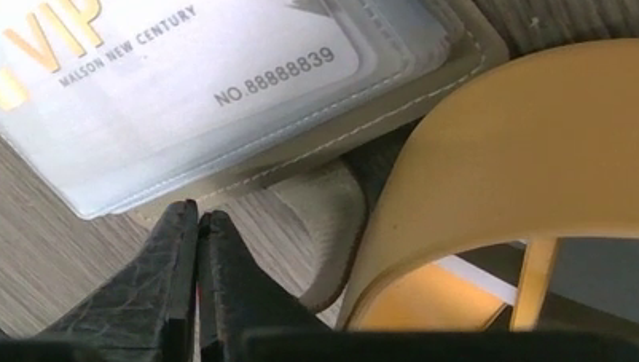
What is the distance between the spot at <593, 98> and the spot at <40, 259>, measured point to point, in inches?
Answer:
~7.0 inches.
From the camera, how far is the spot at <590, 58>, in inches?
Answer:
~4.2 inches.
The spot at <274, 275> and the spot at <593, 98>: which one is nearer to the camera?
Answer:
The spot at <593, 98>.
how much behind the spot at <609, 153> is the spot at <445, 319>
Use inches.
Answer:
~2.9 inches.
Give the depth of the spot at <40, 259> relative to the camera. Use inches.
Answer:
~8.5 inches.
